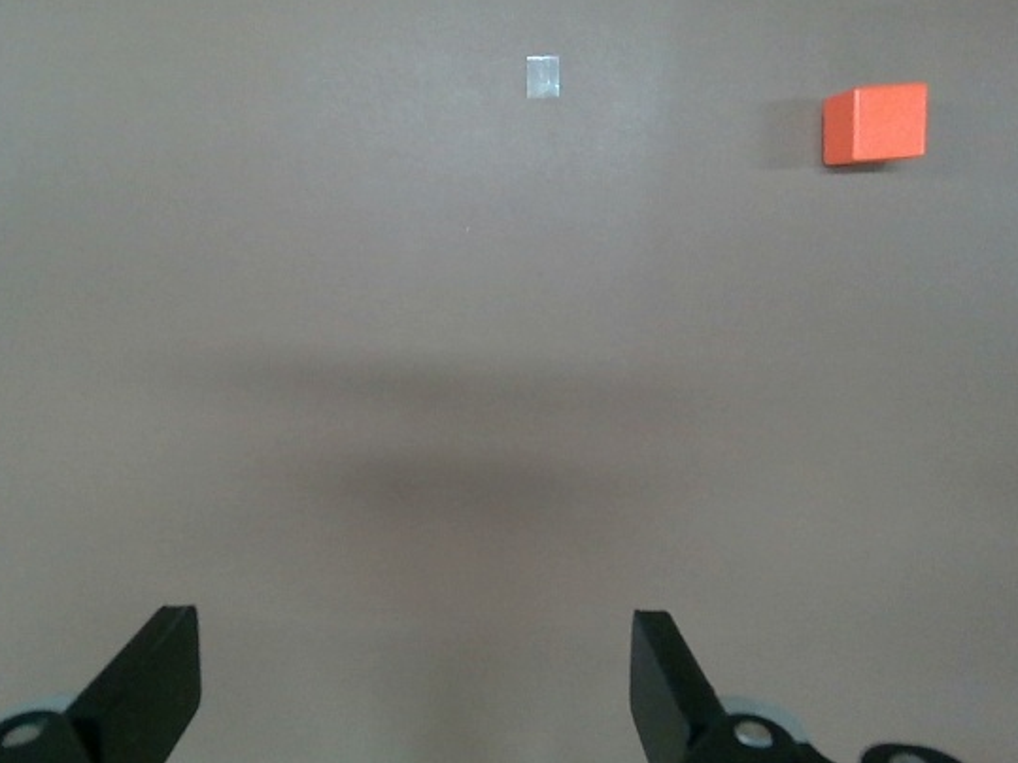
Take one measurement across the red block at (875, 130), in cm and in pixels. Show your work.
True size ≈ 5.2 cm
Edge pixels: (873, 85), (877, 161)
Apparent size = √((877 - 873)² + (161 - 85)²) = 76 px
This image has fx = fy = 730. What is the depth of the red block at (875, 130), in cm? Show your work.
Distance = focal length × true size / apparent size = 730 × 5.2 / 76 = 49.9 cm
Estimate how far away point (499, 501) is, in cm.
60.7
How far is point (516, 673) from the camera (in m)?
0.633
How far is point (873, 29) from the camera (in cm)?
53.5
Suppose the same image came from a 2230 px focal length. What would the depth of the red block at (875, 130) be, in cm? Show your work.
Distance = focal length × true size / apparent size = 2230 × 5.2 / 76 = 152.6 cm
